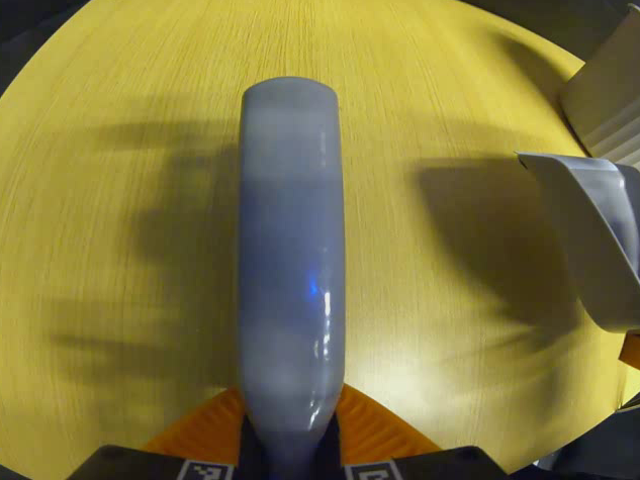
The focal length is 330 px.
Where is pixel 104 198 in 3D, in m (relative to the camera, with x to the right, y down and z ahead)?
(-0.123, -0.027, 0.155)

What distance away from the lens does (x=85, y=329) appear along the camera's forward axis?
0.440 feet

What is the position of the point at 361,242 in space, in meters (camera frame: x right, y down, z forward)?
(0.023, 0.001, 0.175)

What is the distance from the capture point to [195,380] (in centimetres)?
13.9

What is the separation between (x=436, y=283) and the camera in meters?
0.175

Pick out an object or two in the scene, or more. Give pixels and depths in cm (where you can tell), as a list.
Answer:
- dustpan (613, 241)
- wooden desktop (91, 200): 15.3 cm
- small grey broom (291, 249): 10.6 cm

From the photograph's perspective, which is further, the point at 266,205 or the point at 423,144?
the point at 423,144

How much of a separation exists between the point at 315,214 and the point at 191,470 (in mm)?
100

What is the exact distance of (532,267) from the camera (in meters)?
0.190

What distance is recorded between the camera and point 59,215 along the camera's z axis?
14.6 cm

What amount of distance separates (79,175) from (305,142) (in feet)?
0.486

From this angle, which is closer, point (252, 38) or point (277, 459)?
point (277, 459)

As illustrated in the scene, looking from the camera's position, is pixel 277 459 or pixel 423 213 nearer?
pixel 277 459

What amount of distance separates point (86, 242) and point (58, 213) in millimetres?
32

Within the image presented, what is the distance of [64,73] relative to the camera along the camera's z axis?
0.172 m

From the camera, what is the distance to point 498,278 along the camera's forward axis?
18.3 cm

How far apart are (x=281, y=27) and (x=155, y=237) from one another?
0.714 ft

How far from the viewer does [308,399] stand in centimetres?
9.7
